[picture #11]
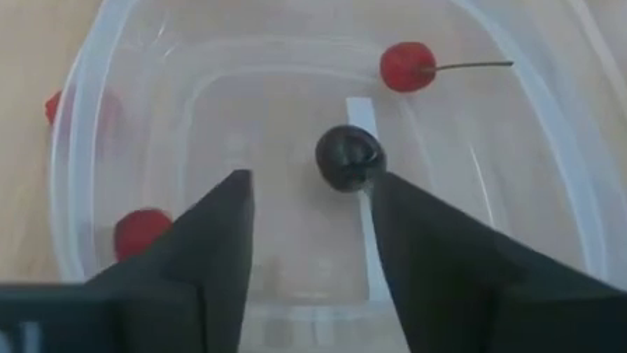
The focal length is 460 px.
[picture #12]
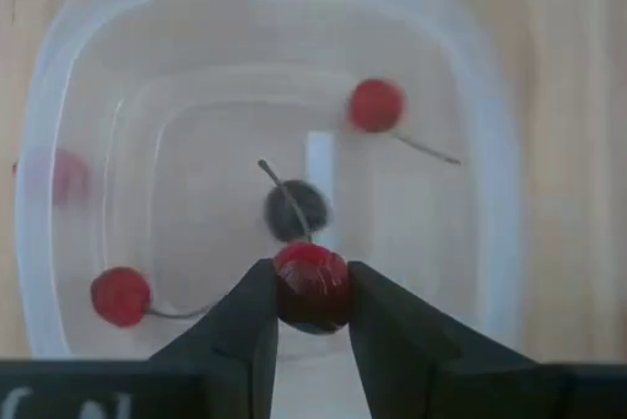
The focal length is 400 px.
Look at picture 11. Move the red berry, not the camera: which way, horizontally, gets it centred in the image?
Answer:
left
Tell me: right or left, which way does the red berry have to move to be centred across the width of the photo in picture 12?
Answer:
right
